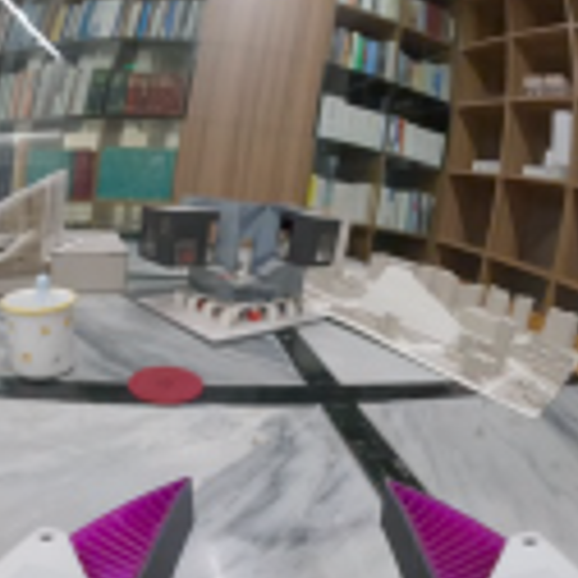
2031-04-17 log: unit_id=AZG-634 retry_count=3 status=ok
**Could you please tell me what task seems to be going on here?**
Possibly placing the cup on the coaster

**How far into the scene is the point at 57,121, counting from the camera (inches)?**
72 inches

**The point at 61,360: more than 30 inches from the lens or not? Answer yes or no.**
no

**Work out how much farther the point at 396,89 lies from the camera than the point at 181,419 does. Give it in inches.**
82 inches

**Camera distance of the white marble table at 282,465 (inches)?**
13 inches

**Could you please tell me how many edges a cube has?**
A cube has twelve edges.

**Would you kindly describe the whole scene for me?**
A gripper with bright magenta pads is held over a marble tabletop crossed by dark stripes. On the table are a lidded white cup with yellow spots, a round red disc and what look like pale architectural models. Behind them stand shelves filled with books and a wooden cubby unit.

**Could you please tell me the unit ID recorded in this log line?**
AZG-634

